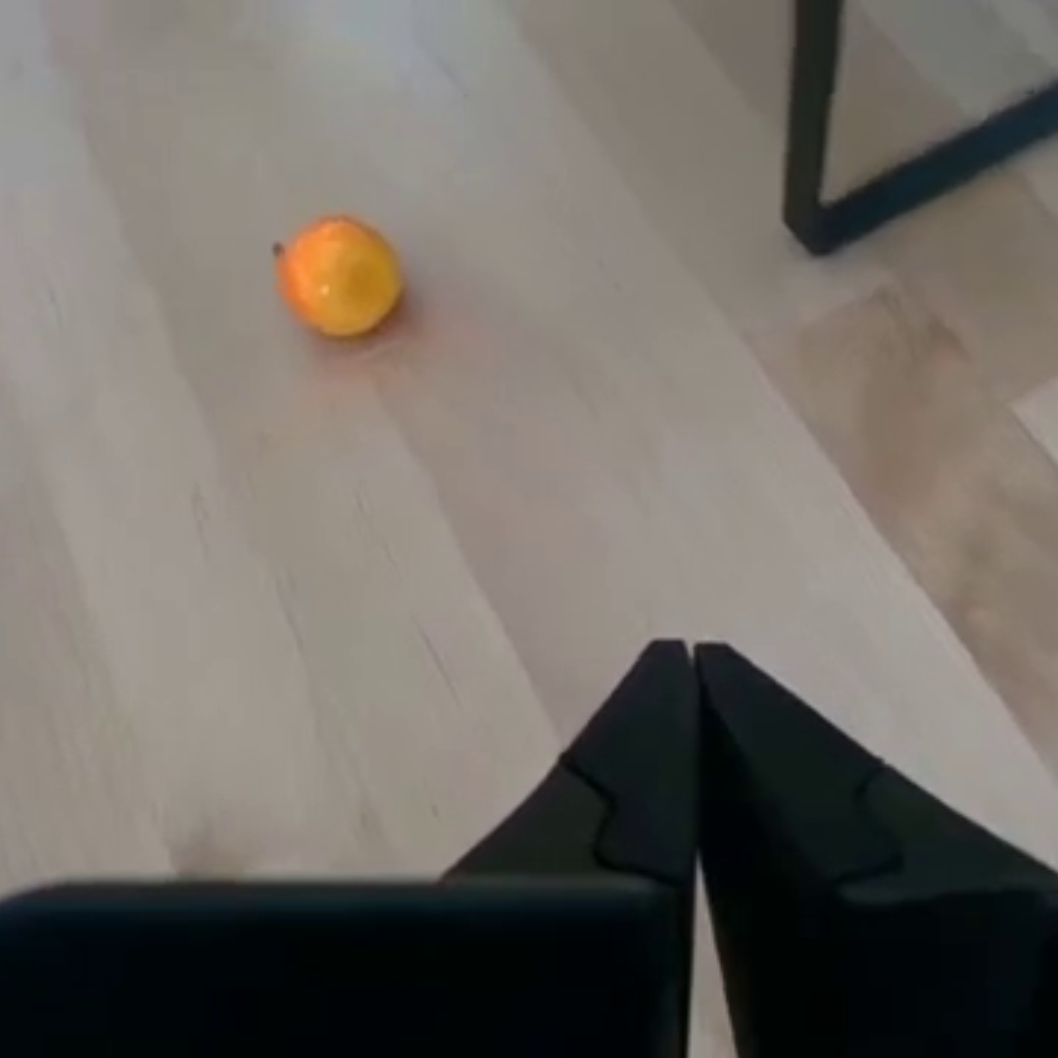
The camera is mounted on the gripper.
To pick up the orange fruit seen at (339, 268), how wide is it across in inches? -> 1.2 inches
Range to the orange fruit seen at (339, 268) in inches? -> 9.9 inches
